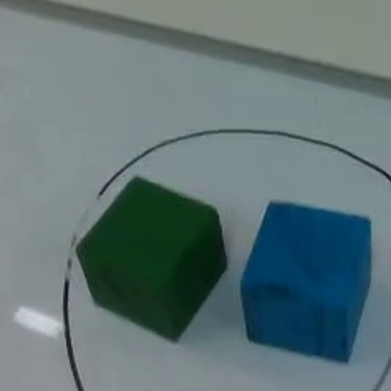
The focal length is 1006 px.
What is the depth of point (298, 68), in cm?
61.4
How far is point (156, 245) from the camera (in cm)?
46.6
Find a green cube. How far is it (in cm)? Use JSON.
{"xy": [151, 256], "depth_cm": 46.2}
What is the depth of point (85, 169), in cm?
57.0
